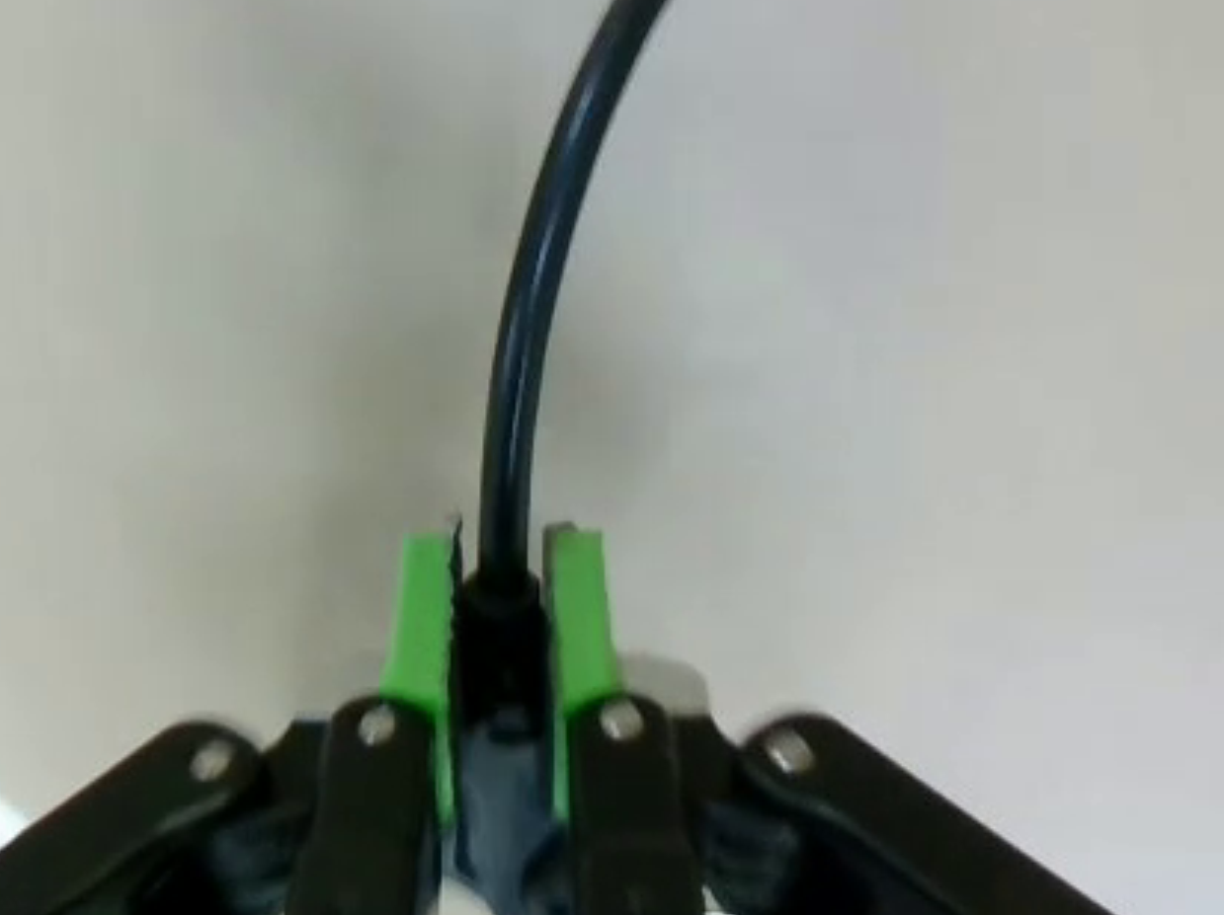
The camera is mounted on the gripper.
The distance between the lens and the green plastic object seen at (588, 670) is 113 mm.
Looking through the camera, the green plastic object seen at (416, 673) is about 113 mm away.
